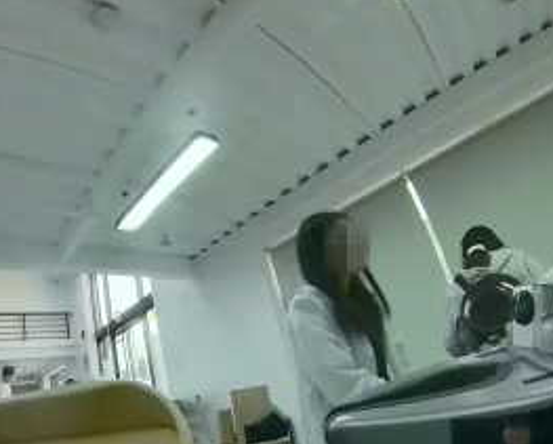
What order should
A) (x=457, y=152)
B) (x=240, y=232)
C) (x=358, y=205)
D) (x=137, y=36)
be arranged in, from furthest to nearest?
(x=240, y=232) → (x=358, y=205) → (x=457, y=152) → (x=137, y=36)

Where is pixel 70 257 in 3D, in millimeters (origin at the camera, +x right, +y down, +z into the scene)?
(-2369, 323, 3181)

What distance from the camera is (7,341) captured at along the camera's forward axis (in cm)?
360.3

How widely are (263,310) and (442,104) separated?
294.5 cm

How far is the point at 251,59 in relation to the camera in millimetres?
2161

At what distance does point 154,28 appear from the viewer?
1706mm

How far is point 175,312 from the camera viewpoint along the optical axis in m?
4.747

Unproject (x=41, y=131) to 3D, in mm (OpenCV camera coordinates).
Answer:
(-1602, -742, 1900)

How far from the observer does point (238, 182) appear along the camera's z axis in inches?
133.48

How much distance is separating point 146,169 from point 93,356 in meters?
3.652

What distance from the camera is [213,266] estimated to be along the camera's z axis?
4.416 metres

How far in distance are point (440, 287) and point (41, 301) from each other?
5.684m

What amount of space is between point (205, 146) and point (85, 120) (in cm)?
88.5

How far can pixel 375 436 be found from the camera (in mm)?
117

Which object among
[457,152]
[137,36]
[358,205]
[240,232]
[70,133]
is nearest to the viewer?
[137,36]

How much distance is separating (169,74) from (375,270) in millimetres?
2670

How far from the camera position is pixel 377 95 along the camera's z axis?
2.884 meters

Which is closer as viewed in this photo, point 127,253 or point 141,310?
point 127,253

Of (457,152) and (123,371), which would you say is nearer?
(457,152)

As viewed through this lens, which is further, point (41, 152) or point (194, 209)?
point (194, 209)

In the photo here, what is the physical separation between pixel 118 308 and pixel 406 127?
4.812 meters

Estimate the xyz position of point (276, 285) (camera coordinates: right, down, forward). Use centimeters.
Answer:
(1.4, 76.8, 391.8)

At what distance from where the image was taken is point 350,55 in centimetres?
239.5
